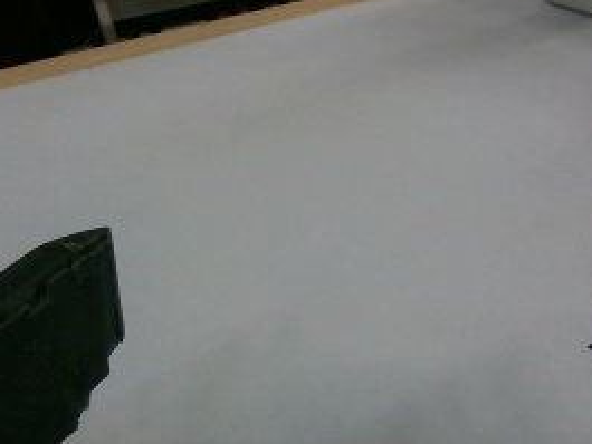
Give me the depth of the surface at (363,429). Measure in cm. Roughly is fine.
15 cm.

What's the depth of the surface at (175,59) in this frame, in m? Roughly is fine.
0.38 m.

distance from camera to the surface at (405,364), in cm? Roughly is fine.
17 cm.

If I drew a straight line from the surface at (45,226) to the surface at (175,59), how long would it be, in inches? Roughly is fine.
8 in.

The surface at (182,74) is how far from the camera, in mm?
361 mm.

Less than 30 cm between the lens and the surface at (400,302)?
Yes.

